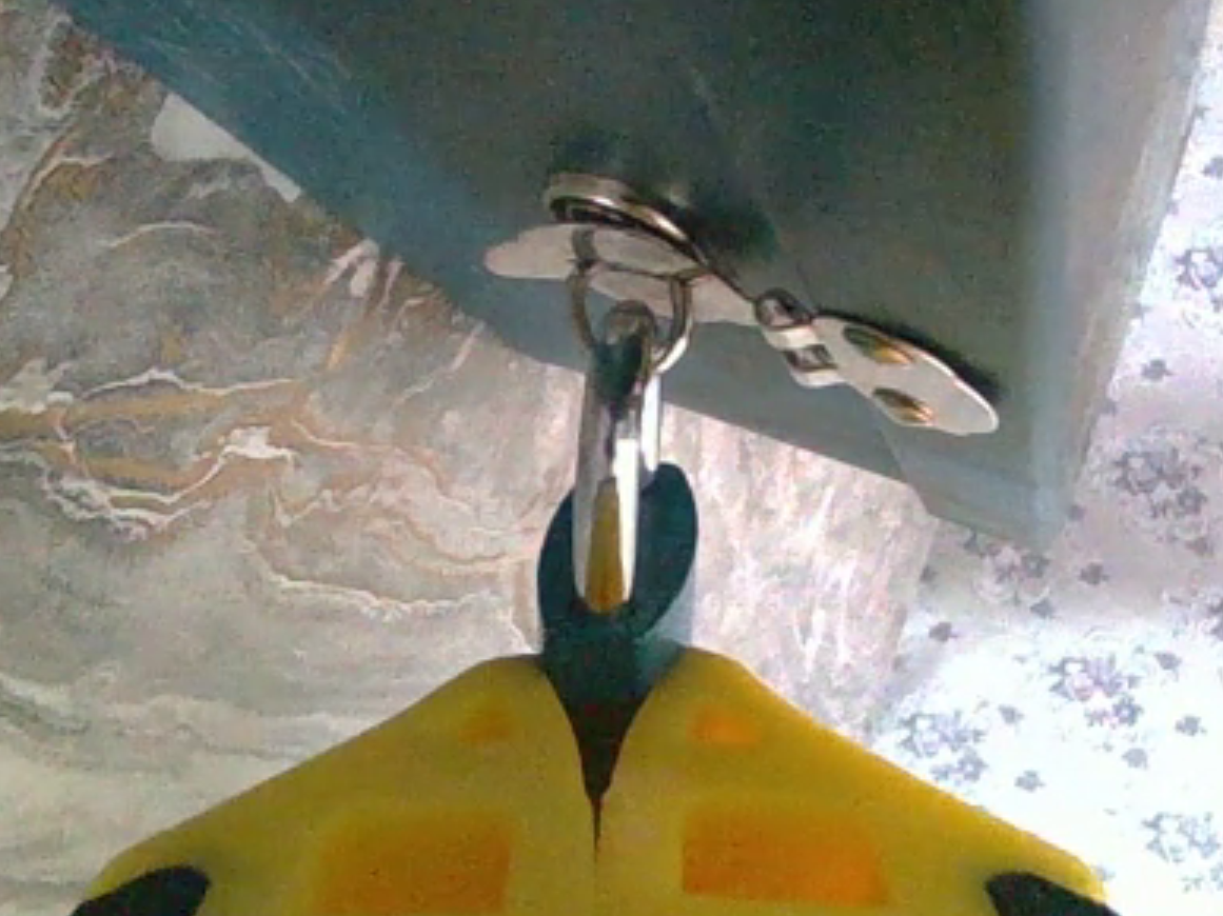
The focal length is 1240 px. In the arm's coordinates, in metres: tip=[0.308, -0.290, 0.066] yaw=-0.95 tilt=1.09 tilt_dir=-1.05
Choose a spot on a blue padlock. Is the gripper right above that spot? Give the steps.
Blue padlock: pixel (627, 585)
Where the gripper would land: (103, 529)
Gap right in the image ≈ 0.004 m
Gap up in the image ≈ 0.013 m (as if seen from straight overhead; perspective puts the point's pixel below the landing spot)
Image right, in the arm's axes = (cos(yaw), sin(yaw)) = (cos(-0.95), sin(-0.95)) = (0.582, -0.813)
Image up, in the arm's axes = (-sin(yaw), cos(yaw)) = (0.813, 0.582)
Move = gap right * image right + gap up * image up = 0.004 * (0.582, -0.813) + 0.013 * (0.813, 0.582) = (0.013, 0.004) m
New position = tip + move = (0.308, -0.290) + (0.013, 0.004) = (0.321, -0.286) m
Length of the move = sqrt(0.013^2 + 0.004^2) = 0.014 m
Lined up (within 0.02 m)? 0.014 < 0.02, so yes
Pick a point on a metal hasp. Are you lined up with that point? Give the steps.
Metal hasp: pixel (639, 251)
Where the gripper would land: (103, 529)
Gap right in the image ≈ 0.018 m
Gap up in the image ≈ 0.032 m
Image right, in the arm's axes = (cos(yaw), sin(yaw)) = (cos(-0.95), sin(-0.95)) = (0.582, -0.813)
Image up, in the arm's axes = (-sin(yaw), cos(yaw)) = (0.813, 0.582)
Move = gap right * image right + gap up * image up = 0.018 * (0.582, -0.813) + 0.032 * (0.813, 0.582) = (0.036, 0.004) m
New position = tip + move = (0.308, -0.290) + (0.036, 0.004) = (0.344, -0.286) m
Length of the move = sqrt(0.036^2 + 0.004^2) = 0.036 m
Lined up (within 0.02 m)? 0.036 >= 0.02, so no
